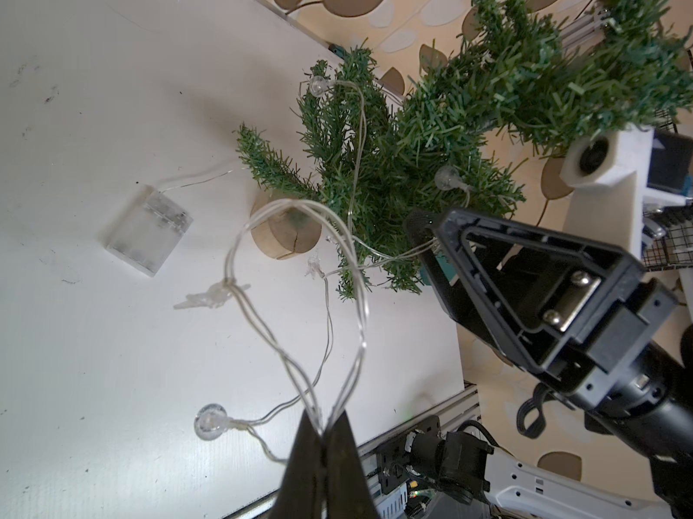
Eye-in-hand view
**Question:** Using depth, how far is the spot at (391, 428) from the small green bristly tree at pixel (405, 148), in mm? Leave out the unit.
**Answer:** 484

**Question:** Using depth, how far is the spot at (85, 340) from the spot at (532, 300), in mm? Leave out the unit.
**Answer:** 369

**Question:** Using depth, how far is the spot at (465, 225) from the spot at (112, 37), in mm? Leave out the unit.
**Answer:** 432

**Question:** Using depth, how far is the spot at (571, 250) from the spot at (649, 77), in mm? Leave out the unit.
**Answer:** 100

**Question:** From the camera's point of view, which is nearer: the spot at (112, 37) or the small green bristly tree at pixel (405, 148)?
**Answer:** small green bristly tree at pixel (405, 148)

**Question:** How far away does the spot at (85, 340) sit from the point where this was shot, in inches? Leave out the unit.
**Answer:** 10.3

